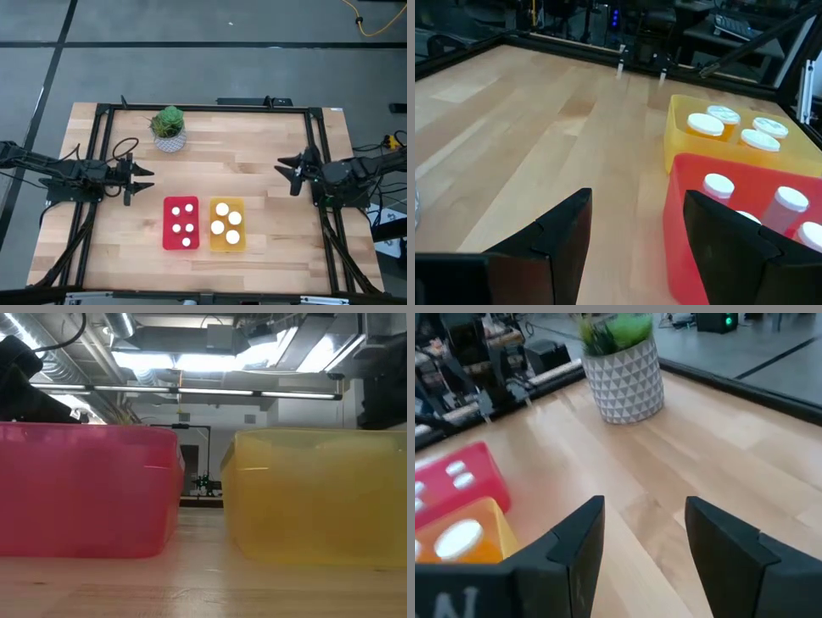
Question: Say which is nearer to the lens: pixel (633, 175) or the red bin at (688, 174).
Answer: The red bin at (688, 174).

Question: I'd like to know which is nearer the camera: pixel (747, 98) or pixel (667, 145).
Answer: Pixel (667, 145).

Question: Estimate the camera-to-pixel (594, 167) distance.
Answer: 343 millimetres.

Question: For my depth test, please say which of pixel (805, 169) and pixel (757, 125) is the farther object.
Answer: Pixel (757, 125).

